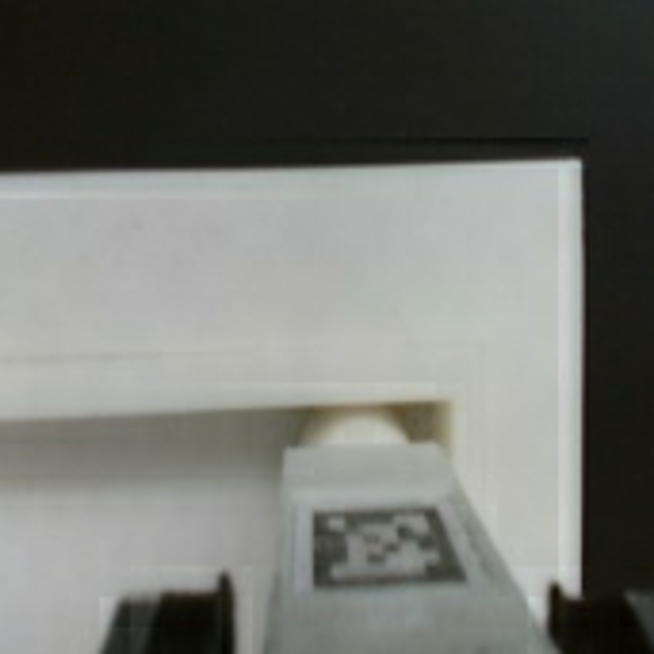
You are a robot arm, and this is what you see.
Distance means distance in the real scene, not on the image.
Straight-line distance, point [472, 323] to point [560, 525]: 3.1 cm.
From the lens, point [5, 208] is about 12.0 cm away.
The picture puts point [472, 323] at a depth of 12.2 cm.
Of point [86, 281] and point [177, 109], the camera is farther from point [177, 109].
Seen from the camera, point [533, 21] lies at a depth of 14.7 cm.
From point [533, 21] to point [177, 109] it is 8.8 cm.
